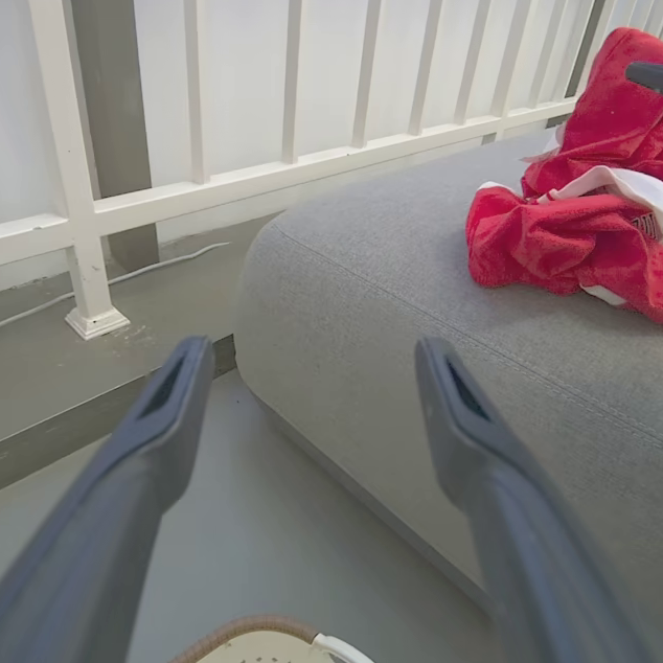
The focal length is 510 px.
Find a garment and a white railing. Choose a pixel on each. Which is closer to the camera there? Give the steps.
Garment: at (563, 245), depth ≈ 36.2 cm
White railing: at (84, 222), depth ≈ 67.9 cm
Compare the depths: 36.2 < 67.9
Closer to the camera: garment
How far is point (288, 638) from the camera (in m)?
0.382
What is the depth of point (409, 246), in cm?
48.5
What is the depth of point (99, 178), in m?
0.895
